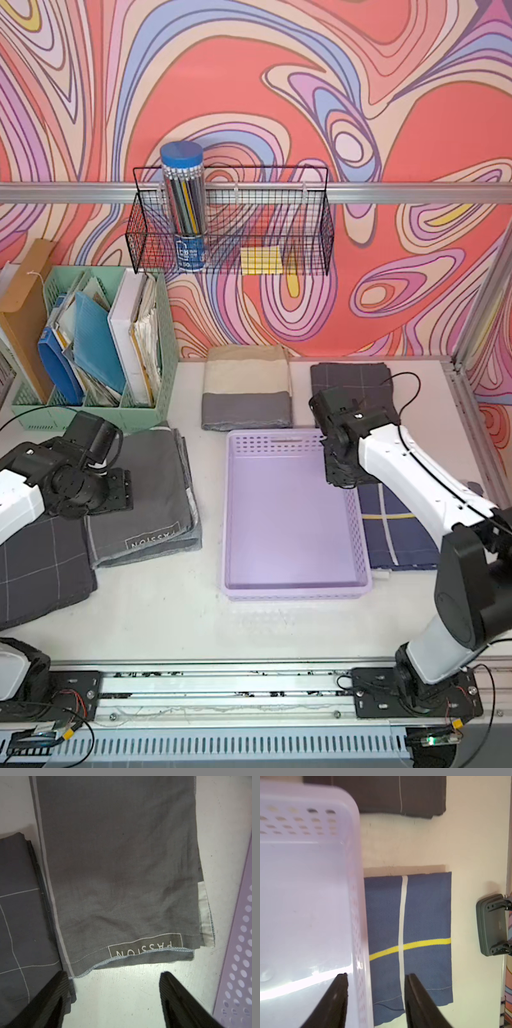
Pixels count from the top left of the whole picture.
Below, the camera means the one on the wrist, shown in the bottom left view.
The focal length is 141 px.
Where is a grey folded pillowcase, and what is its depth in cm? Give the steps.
Pixel: (118, 863)
Opposite edges: (47, 878), (199, 859)
Apparent size = sqrt((199 - 47)**2 + (878 - 859)**2) = 153 px
Real size ~ 19.9 cm
Depth = focal length * real size / apparent size = 141 * 19.9 / 153 = 18.3 cm
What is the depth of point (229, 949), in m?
0.234
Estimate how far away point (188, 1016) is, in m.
0.062
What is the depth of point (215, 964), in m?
0.240
